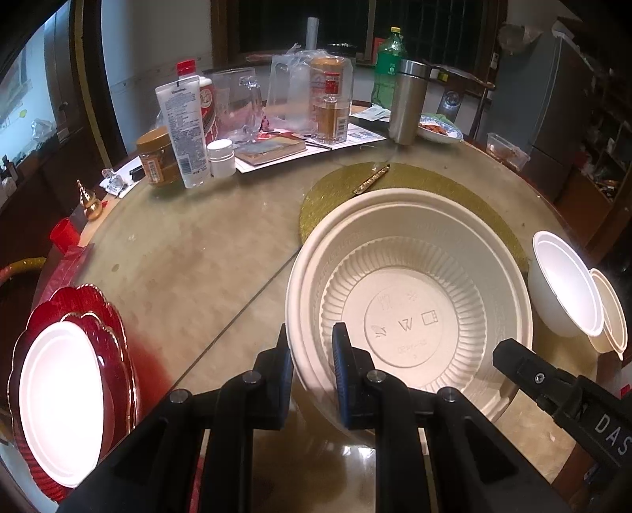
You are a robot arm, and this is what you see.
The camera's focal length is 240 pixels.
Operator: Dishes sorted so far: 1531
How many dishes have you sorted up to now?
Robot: I have sorted 1531 dishes so far.
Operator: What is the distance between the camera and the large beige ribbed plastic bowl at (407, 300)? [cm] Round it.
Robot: 16 cm
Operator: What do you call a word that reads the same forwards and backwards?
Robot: A word that reads the same both ways is called a palindrome.
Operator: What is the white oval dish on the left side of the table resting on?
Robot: It is resting on the red dishes with wavy edges.
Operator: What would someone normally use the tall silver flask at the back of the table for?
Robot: It is normally used to carry drinks and keep them hot or cold.
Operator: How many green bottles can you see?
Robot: I can see one green bottle.
